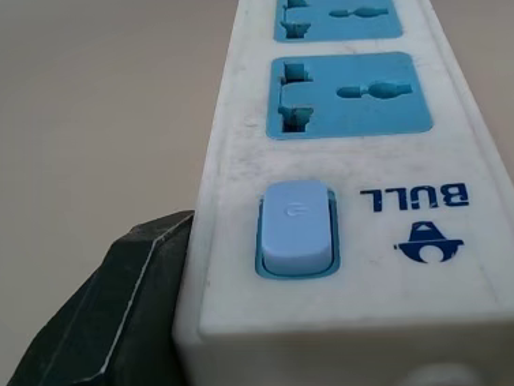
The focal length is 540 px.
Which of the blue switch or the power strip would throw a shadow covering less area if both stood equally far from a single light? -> the blue switch
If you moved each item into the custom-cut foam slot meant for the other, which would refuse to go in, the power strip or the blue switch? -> the power strip
